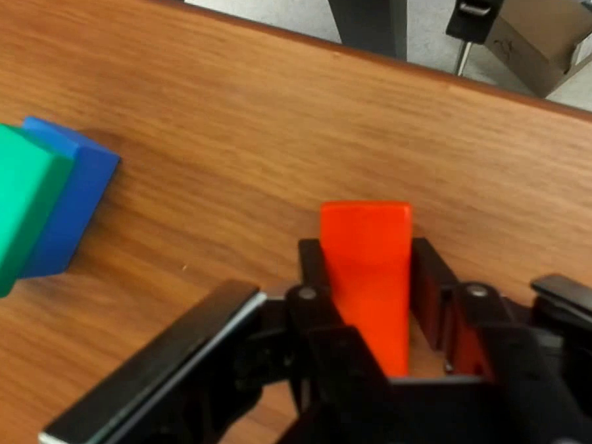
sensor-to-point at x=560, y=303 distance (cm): 12.0
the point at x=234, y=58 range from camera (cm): 20.8
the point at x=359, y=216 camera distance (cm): 16.1
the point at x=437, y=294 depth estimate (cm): 13.7
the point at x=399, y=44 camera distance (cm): 71.1
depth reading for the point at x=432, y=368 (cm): 18.2
